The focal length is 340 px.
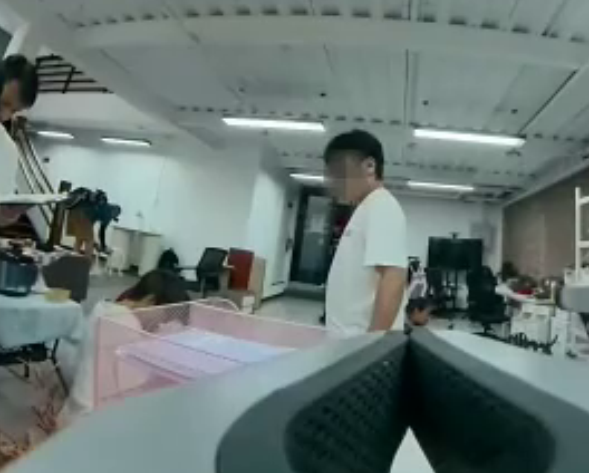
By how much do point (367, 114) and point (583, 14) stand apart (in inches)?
104.57

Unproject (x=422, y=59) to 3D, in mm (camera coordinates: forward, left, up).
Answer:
(2371, -993, 1461)

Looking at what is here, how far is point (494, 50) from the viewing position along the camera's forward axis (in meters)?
1.770

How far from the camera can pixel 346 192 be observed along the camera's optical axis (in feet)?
4.078

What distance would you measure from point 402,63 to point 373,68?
0.287 meters

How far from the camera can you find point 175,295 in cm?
156.3

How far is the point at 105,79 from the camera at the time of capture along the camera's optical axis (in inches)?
136.80

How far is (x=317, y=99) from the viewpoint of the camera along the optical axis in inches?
143.10

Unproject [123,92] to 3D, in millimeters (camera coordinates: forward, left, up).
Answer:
(3781, 2081, 1576)

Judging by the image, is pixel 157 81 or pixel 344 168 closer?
pixel 344 168

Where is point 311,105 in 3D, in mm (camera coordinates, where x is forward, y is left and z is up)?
(3865, -148, 1542)

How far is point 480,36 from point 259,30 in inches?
64.27

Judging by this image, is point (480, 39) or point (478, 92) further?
point (478, 92)

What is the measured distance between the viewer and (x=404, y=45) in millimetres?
1990

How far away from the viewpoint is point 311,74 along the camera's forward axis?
3.084 metres

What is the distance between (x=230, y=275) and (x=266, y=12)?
392.8 cm

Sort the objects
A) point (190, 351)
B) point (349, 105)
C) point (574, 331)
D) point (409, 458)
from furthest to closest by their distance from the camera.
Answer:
point (349, 105) > point (574, 331) > point (409, 458) > point (190, 351)

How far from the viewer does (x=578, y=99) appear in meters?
2.205

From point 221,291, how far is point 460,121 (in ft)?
13.208

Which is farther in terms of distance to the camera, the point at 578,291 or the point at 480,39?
the point at 480,39

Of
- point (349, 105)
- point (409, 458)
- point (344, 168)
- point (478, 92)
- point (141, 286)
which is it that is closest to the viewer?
point (409, 458)

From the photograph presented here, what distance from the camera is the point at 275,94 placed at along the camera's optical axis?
12.182 ft

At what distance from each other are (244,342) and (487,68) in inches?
108.55
